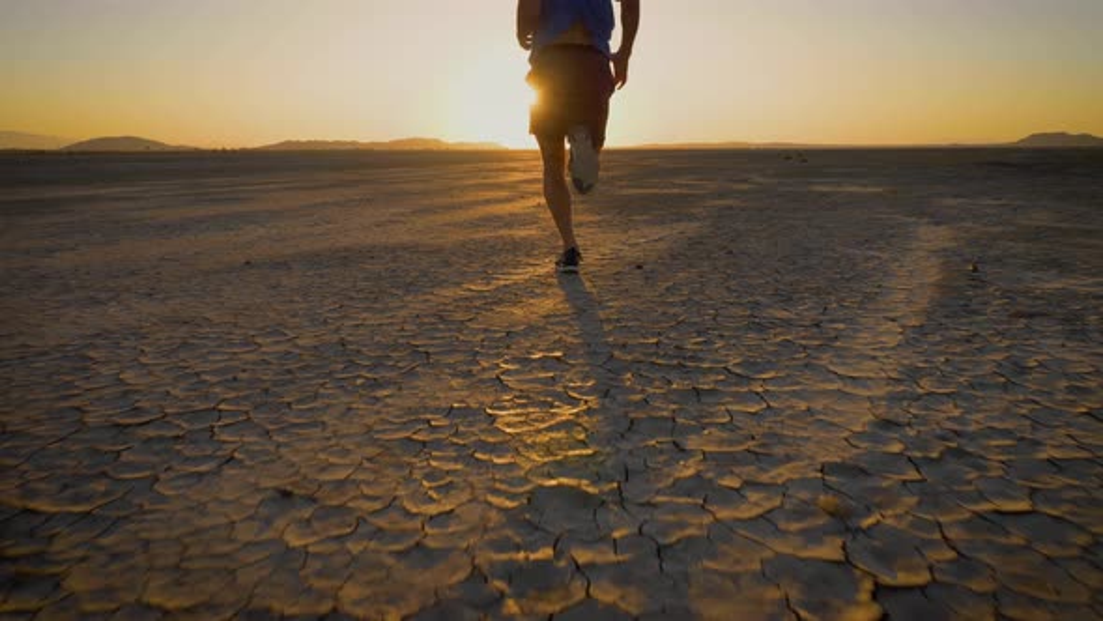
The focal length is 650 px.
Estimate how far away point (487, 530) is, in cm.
137.5
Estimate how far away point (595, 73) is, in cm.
281.4
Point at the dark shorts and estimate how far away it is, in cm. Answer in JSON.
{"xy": [571, 92], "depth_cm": 279.7}
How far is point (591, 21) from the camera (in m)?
2.741
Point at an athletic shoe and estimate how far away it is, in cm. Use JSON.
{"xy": [582, 159], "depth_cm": 287.1}
